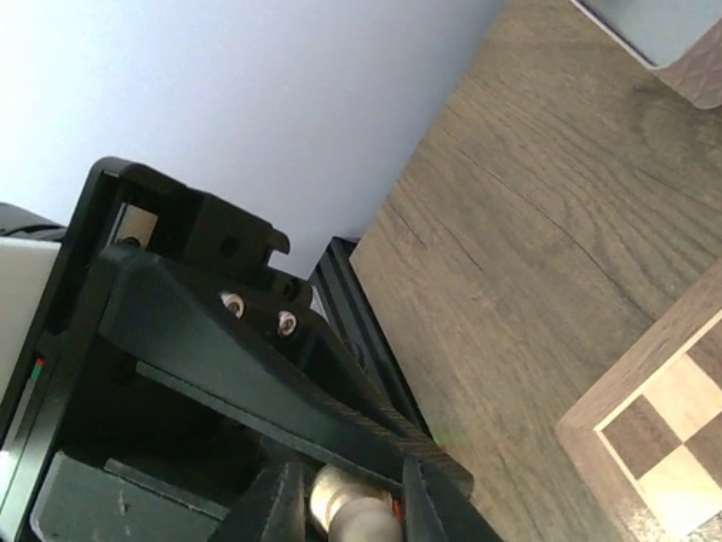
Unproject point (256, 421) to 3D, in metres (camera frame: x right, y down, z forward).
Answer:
(-0.020, 0.029, 0.104)

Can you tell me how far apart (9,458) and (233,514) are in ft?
0.263

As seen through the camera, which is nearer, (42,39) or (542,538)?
(542,538)

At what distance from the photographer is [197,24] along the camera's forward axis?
0.520 metres

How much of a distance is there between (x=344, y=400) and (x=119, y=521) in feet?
0.179

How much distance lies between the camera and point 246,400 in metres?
0.104

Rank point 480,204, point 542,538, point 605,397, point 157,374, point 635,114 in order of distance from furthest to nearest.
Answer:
point 480,204 > point 635,114 > point 542,538 > point 605,397 > point 157,374

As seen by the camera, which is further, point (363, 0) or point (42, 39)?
point (363, 0)

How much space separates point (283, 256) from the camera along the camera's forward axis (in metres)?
0.687

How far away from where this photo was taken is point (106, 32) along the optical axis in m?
0.502

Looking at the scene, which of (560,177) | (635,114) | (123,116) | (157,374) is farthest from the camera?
(123,116)

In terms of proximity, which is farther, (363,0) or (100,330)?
(363,0)

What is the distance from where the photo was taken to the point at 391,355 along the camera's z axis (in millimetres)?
522

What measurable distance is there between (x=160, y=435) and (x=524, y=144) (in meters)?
0.384

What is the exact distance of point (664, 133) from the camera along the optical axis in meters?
0.344

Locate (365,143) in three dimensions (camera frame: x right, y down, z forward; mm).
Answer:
(5, -144, 636)

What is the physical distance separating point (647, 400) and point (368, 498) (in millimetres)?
235

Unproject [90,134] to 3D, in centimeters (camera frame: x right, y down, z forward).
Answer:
(-26.8, -13.5, 54.5)

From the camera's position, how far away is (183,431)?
140mm

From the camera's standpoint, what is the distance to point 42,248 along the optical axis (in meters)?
0.127

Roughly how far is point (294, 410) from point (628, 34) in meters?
0.391

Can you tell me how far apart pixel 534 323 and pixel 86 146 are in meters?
0.456

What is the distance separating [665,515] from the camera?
0.256 m
